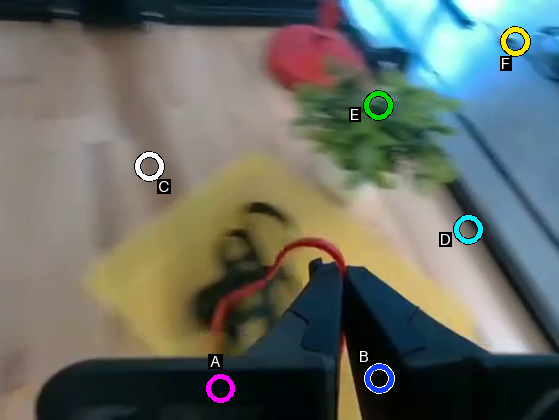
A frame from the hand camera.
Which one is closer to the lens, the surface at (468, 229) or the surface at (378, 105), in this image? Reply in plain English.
When the surface at (468, 229) and the surface at (378, 105) are compared by distance to the camera, the closer is the surface at (378, 105).
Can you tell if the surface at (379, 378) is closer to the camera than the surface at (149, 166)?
Yes.
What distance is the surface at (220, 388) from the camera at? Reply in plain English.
Seen from the camera, the surface at (220, 388) lies at a depth of 3.6 cm.
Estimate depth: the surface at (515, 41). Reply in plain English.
The depth of the surface at (515, 41) is 279.6 cm.
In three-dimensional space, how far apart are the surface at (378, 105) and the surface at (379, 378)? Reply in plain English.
From the surface at (378, 105) to the surface at (379, 378) it is 32.9 cm.
